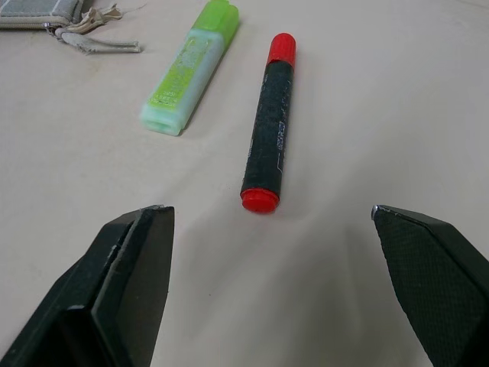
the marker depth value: 13 centimeters
